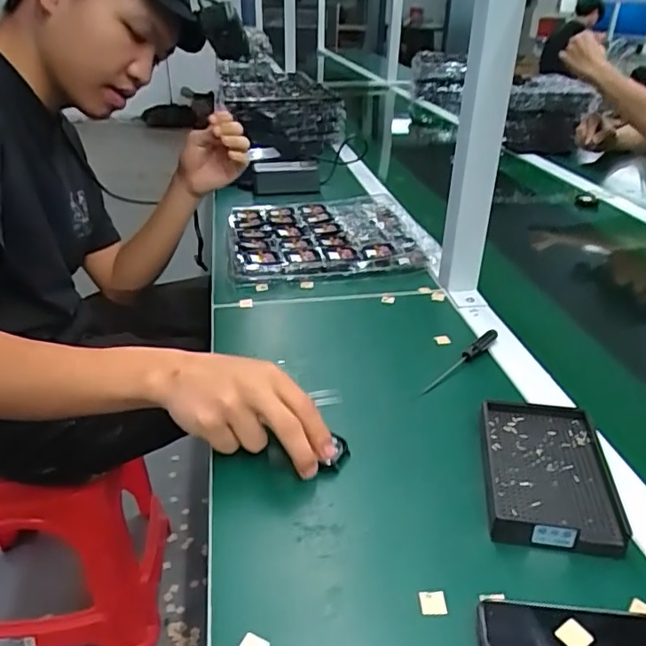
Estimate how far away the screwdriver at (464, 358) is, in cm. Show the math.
Opposite edges: (422, 394), (496, 330)
Real span across the view ≈ 10.2 cm
Span in the image = sqrt((496 - 422)^2 + (394 - 330)^2) = 98 px
Focal length ≈ 570 px
Depth = focal length * real span / span in the image = 570 * 10.2 / 98 = 59.3 cm
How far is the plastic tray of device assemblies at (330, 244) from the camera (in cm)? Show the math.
Opposite edges: (228, 260), (432, 244)
Real span across the view ≈ 31.9 cm
Span in the image = sqrt((432 - 228)^2 + (260 - 244)^2) = 205 px
Depth = focal length * real span / span in the image = 570 * 31.9 / 205 = 88.7 cm
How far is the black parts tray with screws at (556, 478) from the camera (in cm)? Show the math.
Opposite edges: (553, 405), (553, 549)
Real span across the view ≈ 11.4 cm
Span in the image = 549 - 405 = 144 px
Depth = focal length * real span / span in the image = 570 * 11.4 / 144 = 45.1 cm
